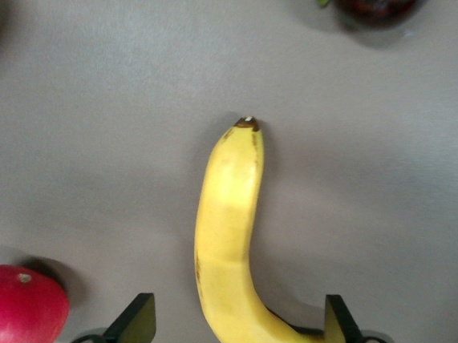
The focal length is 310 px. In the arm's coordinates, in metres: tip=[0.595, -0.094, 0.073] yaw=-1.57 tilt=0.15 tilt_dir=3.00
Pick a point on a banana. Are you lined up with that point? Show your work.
Banana: pixel (233, 249)
Spot straight below the gripper: (245, 273)
Gap right in the image ≈ -0.006 m
Gap up in the image ≈ 0.019 m
Image right, in the arm's axes = (cos(yaw), sin(yaw)) = (cos(-1.57), sin(-1.57)) = (0.001, -1.000)
Image up, in the arm's axes = (-sin(yaw), cos(yaw)) = (1.000, 0.001)
Move = gap right × image right + gap up × image up = -0.006 × (0.001, -1.000) + 0.019 × (1.000, 0.001) = (0.019, 0.006) m
Goal = tip + move = (0.595, -0.094) + (0.019, 0.006) = (0.614, -0.088) m
Distance to move = √(0.019² + 0.006²) = 0.01992 m
Lined up (within 0.02 m)? 0.01992 < 0.02, so yes
